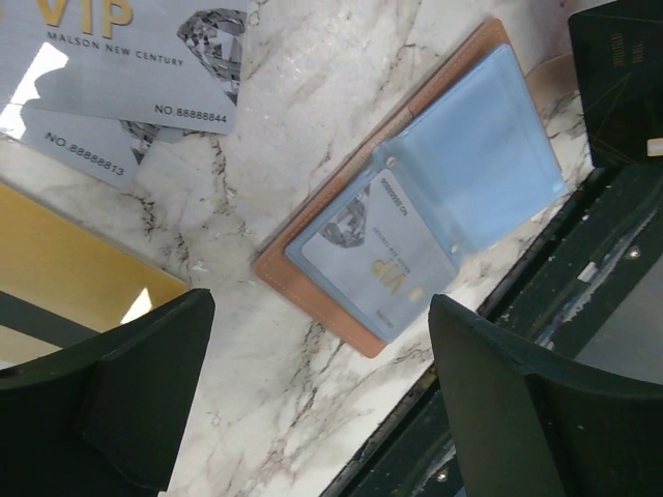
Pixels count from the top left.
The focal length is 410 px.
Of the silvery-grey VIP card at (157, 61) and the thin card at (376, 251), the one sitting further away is the thin card.
